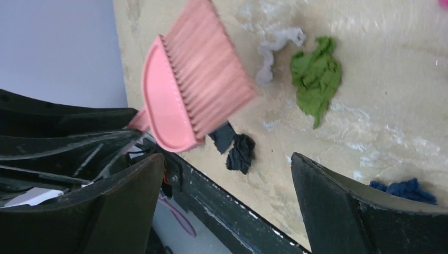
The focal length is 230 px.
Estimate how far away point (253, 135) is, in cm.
30.5
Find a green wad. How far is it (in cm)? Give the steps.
Location: (316, 73)
Endpoints: (297, 87), (341, 77)
Size in the image = √((341 − 297)² + (87 − 77)²) = 45 px
Real size ≈ 3.9 cm
Distance from the camera = focal length × real size ÷ size in the image = 230 × 3.9 ÷ 45 = 19.9 cm
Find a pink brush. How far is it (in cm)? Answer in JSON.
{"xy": [198, 84], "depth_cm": 18.5}
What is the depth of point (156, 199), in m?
0.14
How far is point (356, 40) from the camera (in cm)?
18.5
